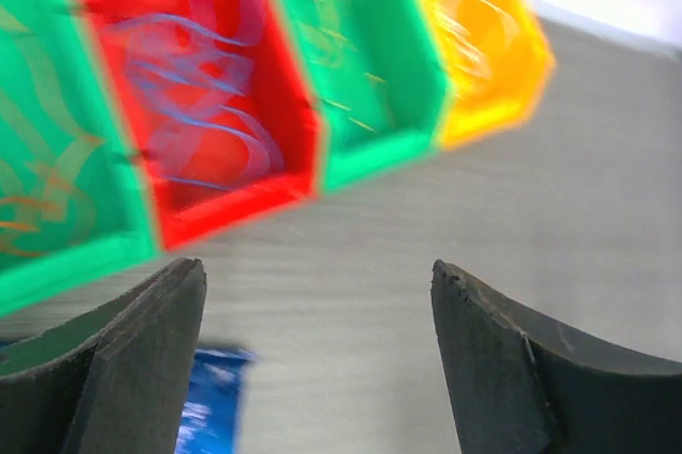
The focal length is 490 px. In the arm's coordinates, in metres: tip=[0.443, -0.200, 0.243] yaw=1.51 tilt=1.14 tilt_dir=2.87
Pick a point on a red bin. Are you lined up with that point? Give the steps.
Red bin: at (221, 120)
Where the gripper would land if it went straight down: (191, 298)
Error right in the picture: about 0.013 m
Error up in the picture: about 0.132 m
Picture right, in the arm's axes = (cos(yaw), sin(yaw)) = (cos(1.51), sin(1.51)) = (0.061, 0.998)
Picture up, in the arm's axes = (-sin(yaw), cos(yaw)) = (-0.998, 0.061)
Move = error right * picture right + error up * picture up = 0.013 * (0.061, 0.998) + 0.132 * (-0.998, 0.061) = (-0.131, 0.021) m
New position = tip + move = (0.443, -0.200) + (-0.131, 0.021) = (0.312, -0.179) m
Length of the move = sqrt((-0.131)^2 + 0.021^2) = 0.133 m
Lined up (within 0.02 m)? 0.133 >= 0.02, so no
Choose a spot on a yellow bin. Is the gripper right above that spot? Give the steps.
Yellow bin: at (497, 61)
Where the gripper would land if it went straight down: (191, 298)
Error right in the picture: about 0.264 m
Error up in the picture: about 0.223 m
Picture right, in the arm's axes = (cos(yaw), sin(yaw)) = (cos(1.51), sin(1.51)) = (0.061, 0.998)
Picture up, in the arm's axes = (-sin(yaw), cos(yaw)) = (-0.998, 0.061)
Move = error right * picture right + error up * picture up = 0.264 * (0.061, 0.998) + 0.223 * (-0.998, 0.061) = (-0.206, 0.277) m
New position = tip + move = (0.443, -0.200) + (-0.206, 0.277) = (0.237, 0.077) m
Length of the move = sqrt((-0.206)^2 + 0.277^2) = 0.345 m
Lined up (within 0.02 m)? 0.345 >= 0.02, so no
